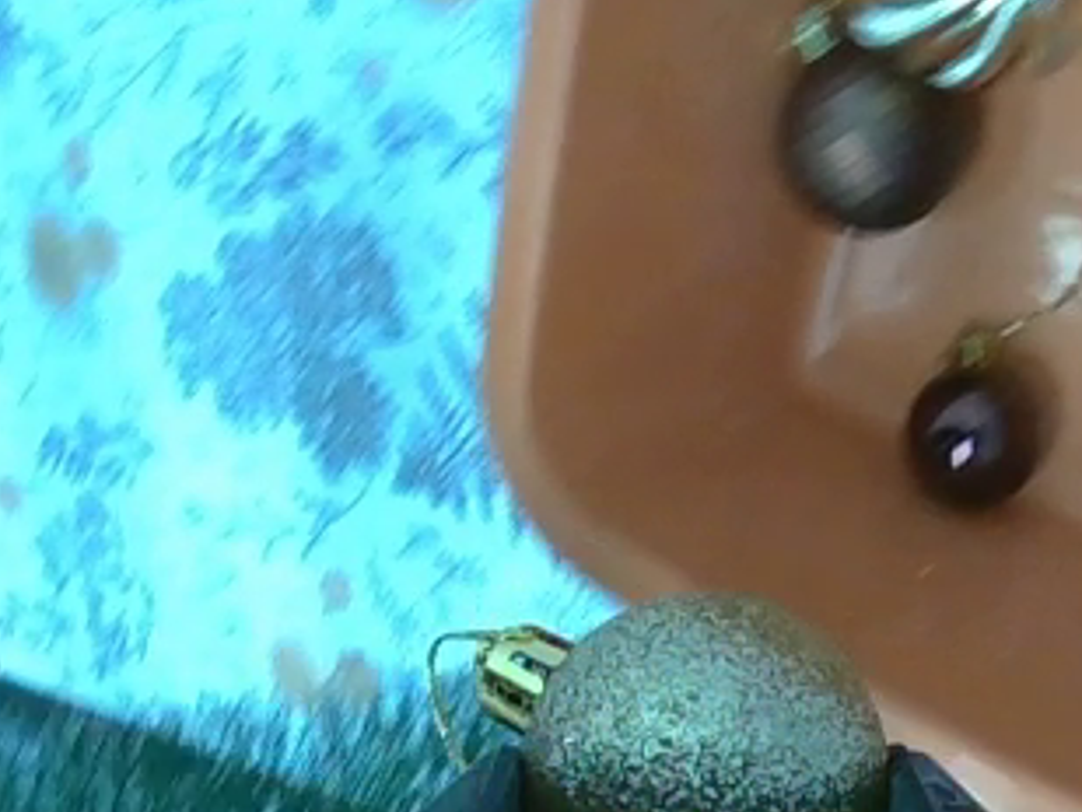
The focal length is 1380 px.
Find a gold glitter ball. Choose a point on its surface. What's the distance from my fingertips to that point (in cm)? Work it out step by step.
Where the fingertips would meet: pixel (697, 785), depth ≈ 14.9 cm
Gold glitter ball: pixel (705, 757), depth ≈ 13.0 cm
Ahead = object depth - fingertip depth = 13.0 - 14.9 = -1.9 cm
Right of the fingertips ≈ 0.1 cm
Down from the fingertips ≈ -0.5 cm
Distance = √(ahead² + right² + down²) = √((-1.9)² + 0.1² + (-0.5)²) = 2.0 cm
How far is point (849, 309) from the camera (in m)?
0.396
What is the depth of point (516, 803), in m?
0.130
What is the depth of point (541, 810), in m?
0.136
